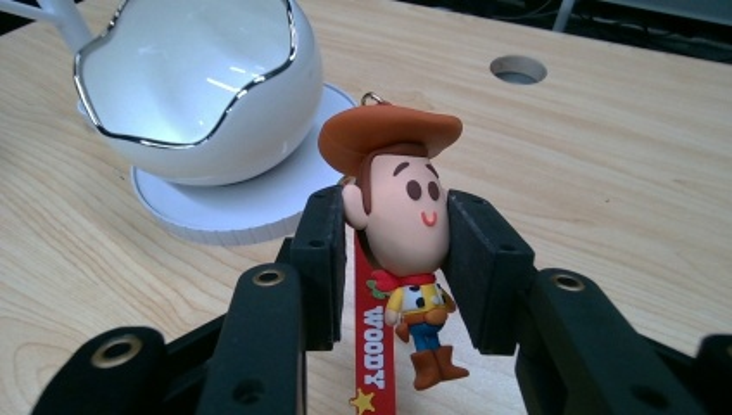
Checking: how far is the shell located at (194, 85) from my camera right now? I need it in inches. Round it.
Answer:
9 inches
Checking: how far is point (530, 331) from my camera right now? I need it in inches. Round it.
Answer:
3 inches
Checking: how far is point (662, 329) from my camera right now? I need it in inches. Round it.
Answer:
7 inches
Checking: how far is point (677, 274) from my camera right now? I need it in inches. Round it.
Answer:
8 inches
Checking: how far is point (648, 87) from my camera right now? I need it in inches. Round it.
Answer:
12 inches
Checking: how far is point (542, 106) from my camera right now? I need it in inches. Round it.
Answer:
12 inches
